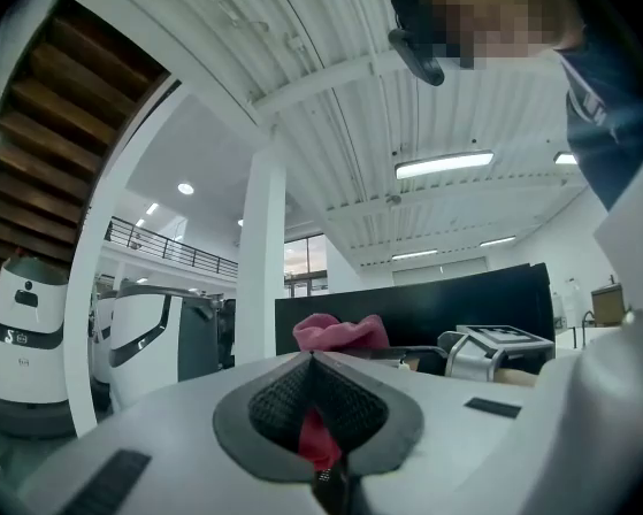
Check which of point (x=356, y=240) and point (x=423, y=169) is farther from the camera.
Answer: point (x=356, y=240)
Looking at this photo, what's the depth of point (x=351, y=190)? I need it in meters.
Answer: approx. 2.51 m
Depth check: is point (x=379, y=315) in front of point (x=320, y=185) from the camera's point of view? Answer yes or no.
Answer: yes
